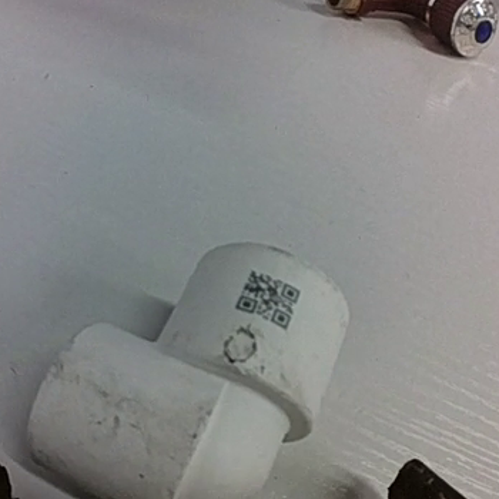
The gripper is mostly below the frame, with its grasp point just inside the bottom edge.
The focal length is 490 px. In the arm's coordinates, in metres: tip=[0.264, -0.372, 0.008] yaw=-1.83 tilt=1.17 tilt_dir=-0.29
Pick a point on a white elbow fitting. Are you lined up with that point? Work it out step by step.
White elbow fitting: pixel (188, 378)
Spot straight below the gripper: (207, 488)
Gap right in the picture ≈ -0.006 m
Gap up in the picture ≈ 0.014 m
Picture right, in the arm's axes = (cos(yaw), sin(yaw)) = (cos(-1.83), sin(-1.83)) = (-0.256, -0.967)
Picture up, in the arm's axes = (-sin(yaw), cos(yaw)) = (0.967, -0.256)
Move = gap right × picture right + gap up × picture up = -0.006 × (-0.256, -0.967) + 0.014 × (0.967, -0.256) = (0.015, 0.002) m
Goal = tip + move = (0.264, -0.372) + (0.015, 0.002) = (0.279, -0.370) m
Distance to move = √(0.015² + 0.002²) = 0.015 m
Lined up (within 0.02 m)? 0.015 < 0.02, so yes
